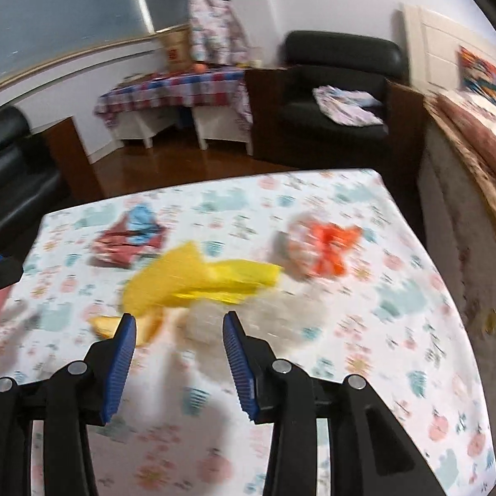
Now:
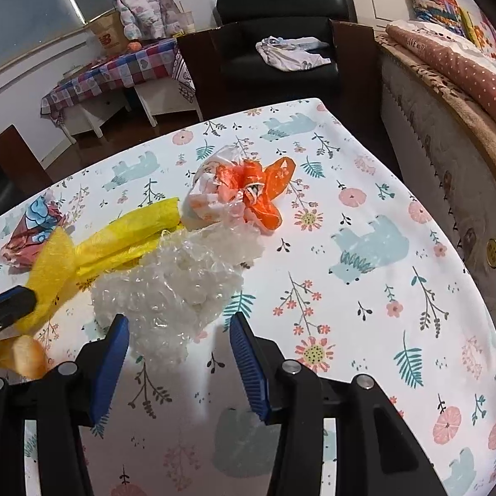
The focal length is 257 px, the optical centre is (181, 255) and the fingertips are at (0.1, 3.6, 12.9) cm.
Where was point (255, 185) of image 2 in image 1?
[335, 242]
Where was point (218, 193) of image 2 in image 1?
[312, 244]
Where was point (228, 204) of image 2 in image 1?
[318, 253]
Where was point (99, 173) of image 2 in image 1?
[189, 195]
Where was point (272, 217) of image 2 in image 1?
[341, 267]
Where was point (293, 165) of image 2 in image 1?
[359, 232]
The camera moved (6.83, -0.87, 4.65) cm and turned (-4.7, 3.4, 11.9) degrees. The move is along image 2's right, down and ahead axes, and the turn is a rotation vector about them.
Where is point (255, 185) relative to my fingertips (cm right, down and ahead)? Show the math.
In image 1: (335, 242)
Lens distortion: too large to triangulate
Estimated depth ~ 14.2 cm
Right of the camera ~ 4.3 cm
Down from the camera ~ -4.1 cm
From the fingertips = (right, down, depth) - fingertips = (4.3, -4.1, 14.2) - (0.1, 3.6, 12.9) = (4.2, -7.7, 1.3) cm
If I closed now, would that point be between the fingertips? no
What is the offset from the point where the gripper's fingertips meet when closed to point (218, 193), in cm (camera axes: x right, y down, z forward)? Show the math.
In image 1: (312, 244)
Lens distortion: too large to triangulate
Estimated depth ~ 15.2 cm
Right of the camera = (x - centre x) * depth / focal length = (218 - 181) * 15.2 / 257 = 2.2 cm
Down from the camera = (y - centre y) * depth / focal length = (193 - 255) * 15.2 / 257 = -3.7 cm
From the fingertips = (right, down, depth) - fingertips = (2.2, -3.7, 15.2) - (0.1, 3.6, 12.9) = (2.1, -7.3, 2.3) cm
If I closed now, would that point be between the fingertips? no
